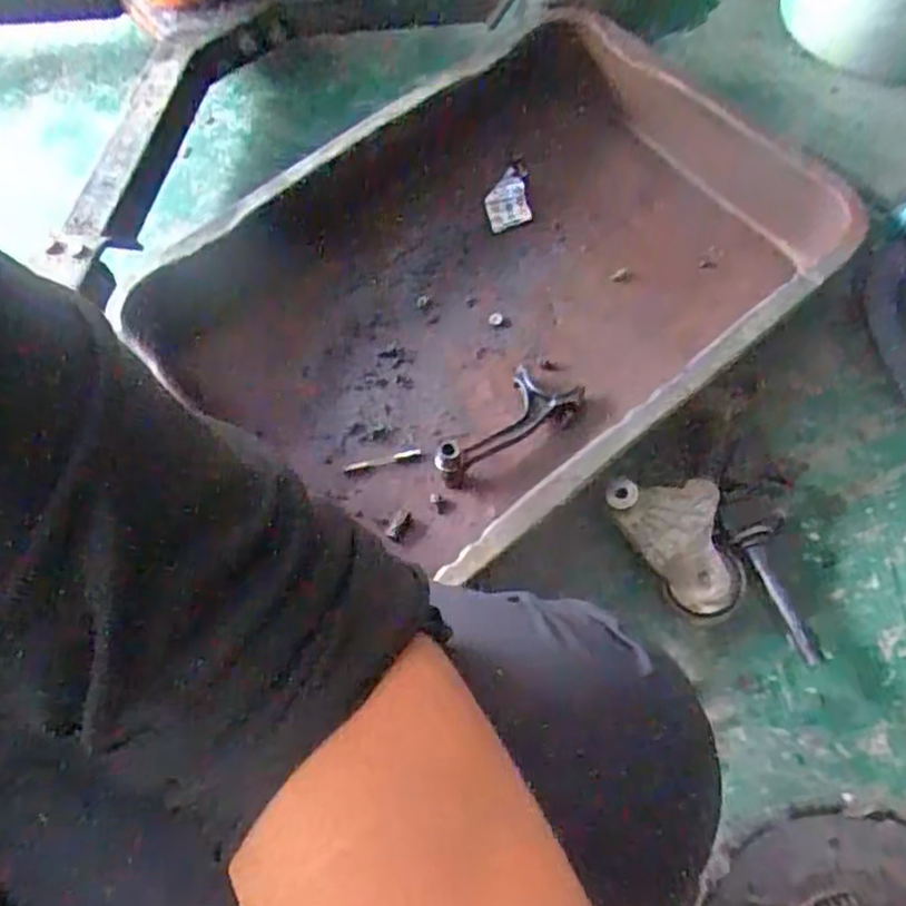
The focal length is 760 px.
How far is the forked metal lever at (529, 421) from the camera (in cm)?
74.7
